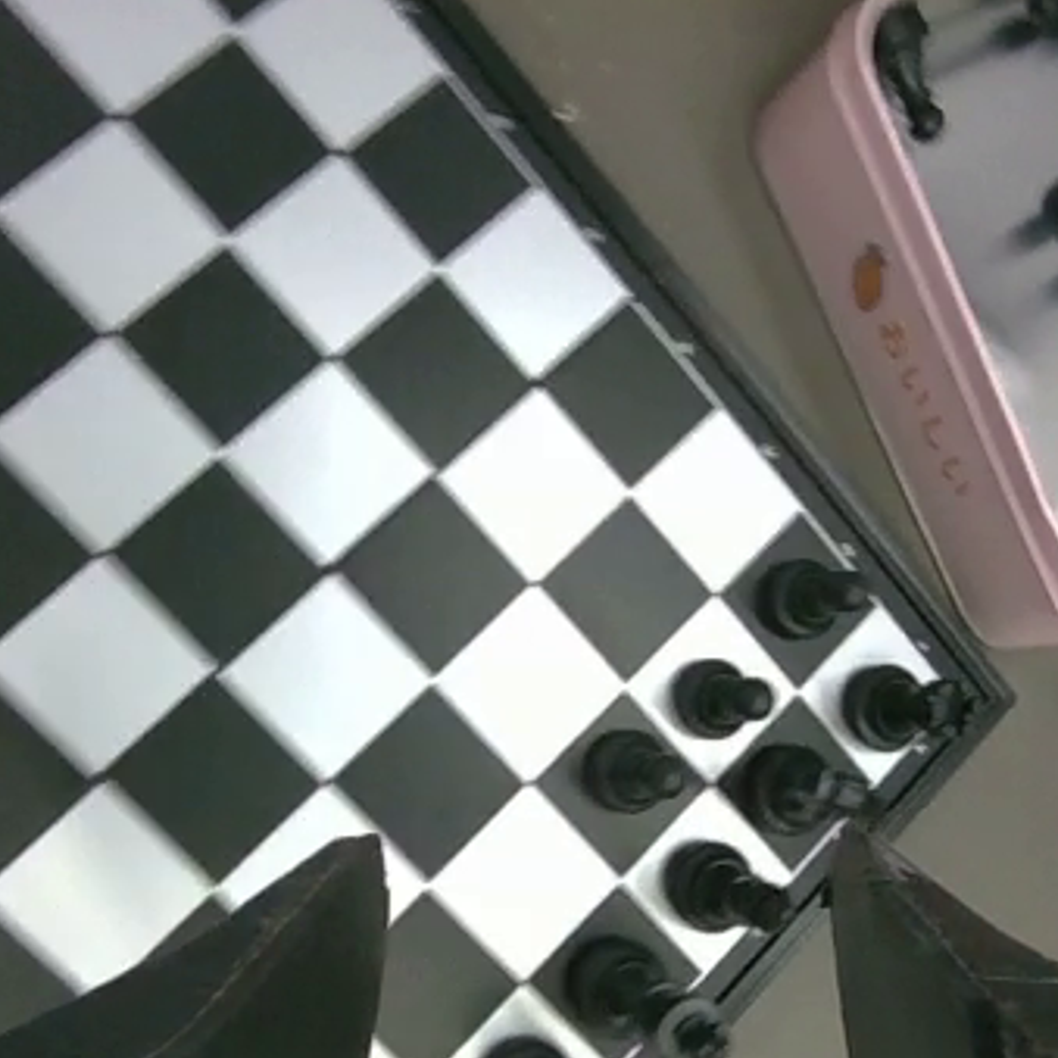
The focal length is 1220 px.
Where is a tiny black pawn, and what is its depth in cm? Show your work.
Location: (631, 772)
Edges: (585, 772), (685, 772)
Size in the image = 685 - 585 = 100 px
True size ≈ 2.5 cm
Depth = focal length × true size / size in the image = 1220 × 2.5 / 100 = 30.5 cm
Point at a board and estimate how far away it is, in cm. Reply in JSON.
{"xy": [160, 450], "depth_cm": 27.9}
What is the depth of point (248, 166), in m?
0.285
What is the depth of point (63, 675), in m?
0.272
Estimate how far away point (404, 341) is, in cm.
29.7
